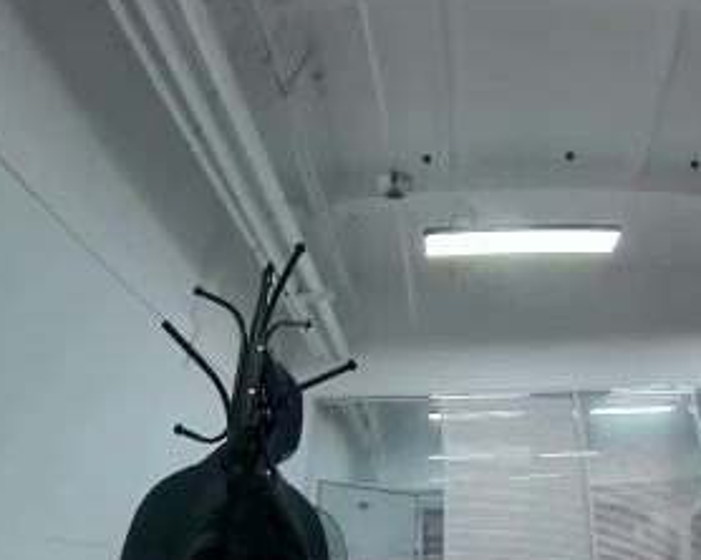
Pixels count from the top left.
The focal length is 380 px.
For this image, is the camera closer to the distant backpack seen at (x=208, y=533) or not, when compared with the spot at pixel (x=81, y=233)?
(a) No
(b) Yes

(b) Yes

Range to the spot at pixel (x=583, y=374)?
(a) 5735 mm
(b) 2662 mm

(b) 2662 mm

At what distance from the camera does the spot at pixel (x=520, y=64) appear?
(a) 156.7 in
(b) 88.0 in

(b) 88.0 in

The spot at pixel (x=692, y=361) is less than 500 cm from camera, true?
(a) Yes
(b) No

(a) Yes

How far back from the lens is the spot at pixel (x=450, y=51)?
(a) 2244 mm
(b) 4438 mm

(a) 2244 mm

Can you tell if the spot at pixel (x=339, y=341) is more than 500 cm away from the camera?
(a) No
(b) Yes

(a) No

